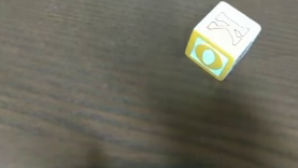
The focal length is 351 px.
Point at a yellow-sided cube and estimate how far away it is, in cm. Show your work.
Location: (223, 40)
Edge pixels: (200, 67), (241, 11)
Size in the image = √((241 - 200)² + (67 - 11)²) = 69 px
Physical size ≈ 4.2 cm
Distance from the camera = focal length · physical size / size in the image = 351 · 4.2 / 69 = 21.4 cm
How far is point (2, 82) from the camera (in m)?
0.205
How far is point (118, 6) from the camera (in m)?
0.243
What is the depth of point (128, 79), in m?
0.214
